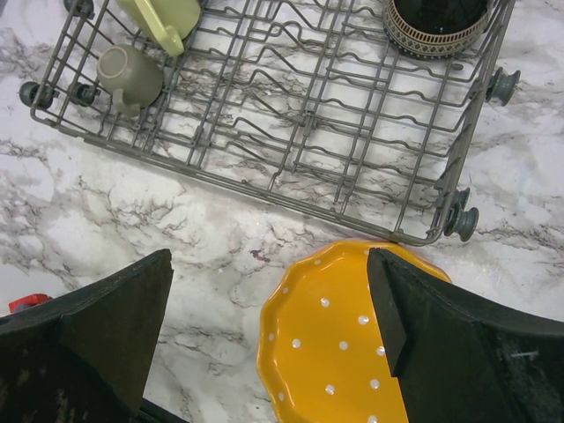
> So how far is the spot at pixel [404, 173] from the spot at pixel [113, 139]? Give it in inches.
14.5 in
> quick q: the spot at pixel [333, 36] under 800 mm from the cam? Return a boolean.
true
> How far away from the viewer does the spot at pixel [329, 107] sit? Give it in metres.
0.404 m
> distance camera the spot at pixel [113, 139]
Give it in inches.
17.8 in
